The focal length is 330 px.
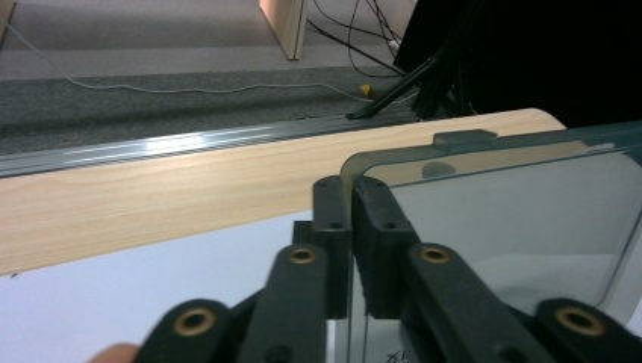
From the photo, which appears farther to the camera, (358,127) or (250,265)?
(358,127)

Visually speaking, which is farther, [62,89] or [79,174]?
[62,89]

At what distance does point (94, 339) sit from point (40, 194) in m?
0.138

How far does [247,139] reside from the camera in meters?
1.207

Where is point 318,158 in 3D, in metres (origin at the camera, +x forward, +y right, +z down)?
(0.331, -0.002, -0.024)

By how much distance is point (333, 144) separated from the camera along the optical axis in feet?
1.141

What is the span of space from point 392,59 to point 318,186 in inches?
73.88

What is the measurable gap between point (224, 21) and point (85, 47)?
0.670 meters

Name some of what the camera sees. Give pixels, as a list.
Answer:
- lid [514, 220]

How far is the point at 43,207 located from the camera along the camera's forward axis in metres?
0.245

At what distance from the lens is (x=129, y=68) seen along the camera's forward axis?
1349 millimetres

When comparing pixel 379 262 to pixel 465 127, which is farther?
pixel 465 127

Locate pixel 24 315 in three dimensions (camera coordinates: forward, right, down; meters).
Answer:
(0.183, -0.166, 0.075)

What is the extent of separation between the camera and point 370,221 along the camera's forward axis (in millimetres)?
81

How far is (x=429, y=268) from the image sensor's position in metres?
0.065

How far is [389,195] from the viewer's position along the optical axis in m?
0.092

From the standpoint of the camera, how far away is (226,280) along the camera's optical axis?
21.7cm

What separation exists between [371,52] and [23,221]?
72.12 inches
